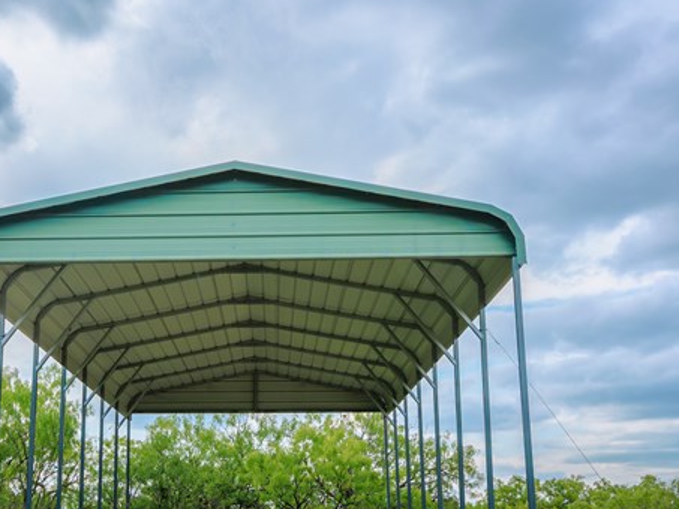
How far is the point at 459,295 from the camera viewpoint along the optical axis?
11.5m

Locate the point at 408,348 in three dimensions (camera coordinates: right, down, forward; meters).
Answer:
(1.16, 1.64, 14.62)

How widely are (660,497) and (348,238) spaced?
12.3 m

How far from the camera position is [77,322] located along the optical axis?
507 inches

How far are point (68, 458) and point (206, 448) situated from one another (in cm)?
450

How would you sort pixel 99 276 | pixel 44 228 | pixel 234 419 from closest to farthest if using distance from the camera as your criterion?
pixel 44 228 < pixel 99 276 < pixel 234 419

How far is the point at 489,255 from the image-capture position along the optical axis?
30.3 feet

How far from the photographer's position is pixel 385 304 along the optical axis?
12913 millimetres

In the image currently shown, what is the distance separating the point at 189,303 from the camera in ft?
43.0

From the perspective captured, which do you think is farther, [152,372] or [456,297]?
[152,372]

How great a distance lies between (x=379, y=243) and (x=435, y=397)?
6307 millimetres

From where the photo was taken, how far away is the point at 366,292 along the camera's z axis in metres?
12.4

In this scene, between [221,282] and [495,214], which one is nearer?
[495,214]

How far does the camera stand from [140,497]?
1934 cm

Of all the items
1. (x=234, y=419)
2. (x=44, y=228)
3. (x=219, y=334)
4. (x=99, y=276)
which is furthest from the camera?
(x=234, y=419)

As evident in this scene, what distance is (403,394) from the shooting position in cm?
1725

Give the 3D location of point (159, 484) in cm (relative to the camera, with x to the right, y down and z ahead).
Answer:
(-433, 553, 1943)

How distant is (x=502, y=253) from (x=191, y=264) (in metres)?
4.44

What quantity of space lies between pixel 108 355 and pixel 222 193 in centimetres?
719

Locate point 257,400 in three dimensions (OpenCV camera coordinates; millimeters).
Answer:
(-1909, 3364, 18972)

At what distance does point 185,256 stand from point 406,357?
23.8 ft

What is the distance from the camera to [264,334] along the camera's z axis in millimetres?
15269
